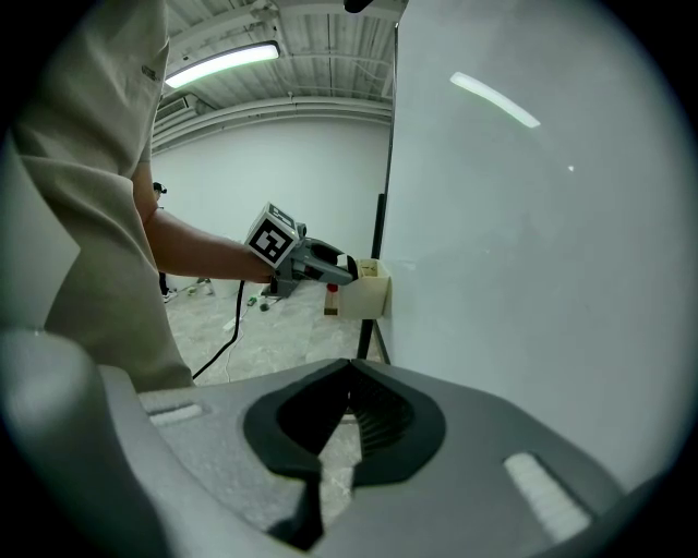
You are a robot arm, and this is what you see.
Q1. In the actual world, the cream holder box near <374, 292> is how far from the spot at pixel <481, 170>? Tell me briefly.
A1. I get 26.4 centimeters.

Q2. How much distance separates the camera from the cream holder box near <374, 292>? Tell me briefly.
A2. It's 32.7 centimeters away.

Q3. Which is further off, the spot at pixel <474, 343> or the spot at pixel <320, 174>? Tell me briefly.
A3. The spot at pixel <320, 174>, it's more distant.

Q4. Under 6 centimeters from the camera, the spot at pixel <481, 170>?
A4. no

